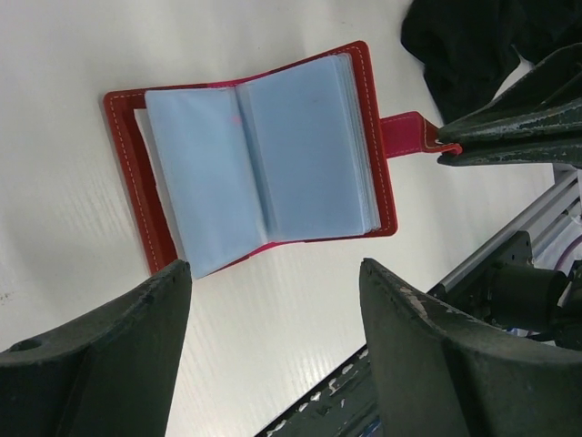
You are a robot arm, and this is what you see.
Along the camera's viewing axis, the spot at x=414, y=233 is 13.7 inches out.
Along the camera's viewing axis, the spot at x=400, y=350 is 3.9 inches out.
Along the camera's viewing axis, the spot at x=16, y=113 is 6.5 inches out.
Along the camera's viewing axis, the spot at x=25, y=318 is 6.7 inches out.
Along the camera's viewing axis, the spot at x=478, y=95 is 15.1 inches out.
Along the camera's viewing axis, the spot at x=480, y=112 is 7.0 inches out.
